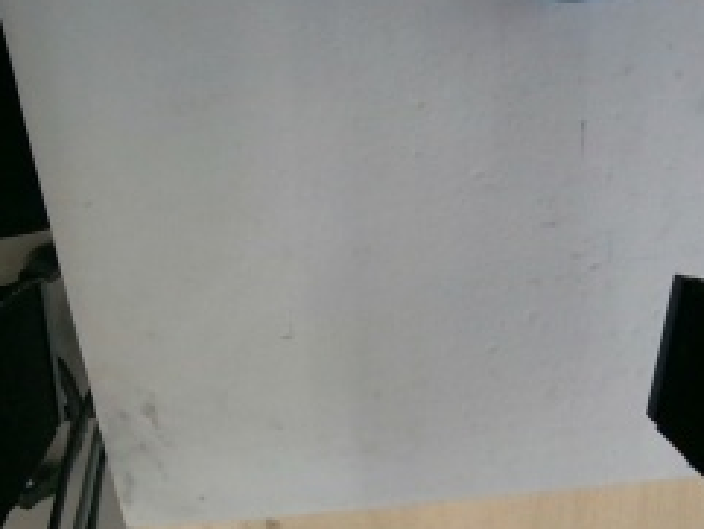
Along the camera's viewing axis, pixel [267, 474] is 13 in out.
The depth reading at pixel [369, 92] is 11 in.
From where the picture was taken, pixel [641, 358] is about 12 in away.
